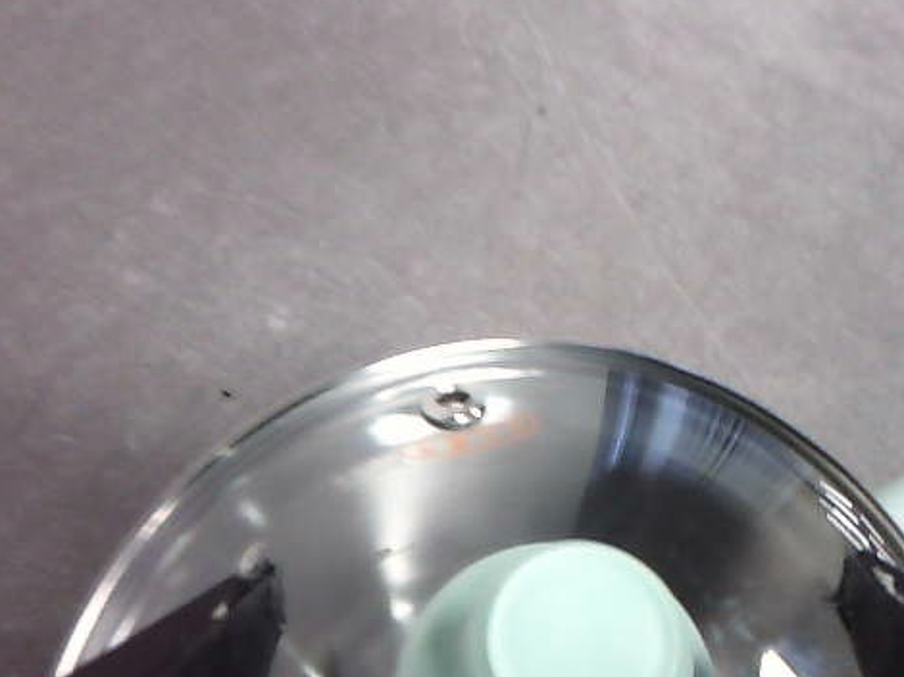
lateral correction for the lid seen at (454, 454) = Left.
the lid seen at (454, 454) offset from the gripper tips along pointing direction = 0.050 metres.
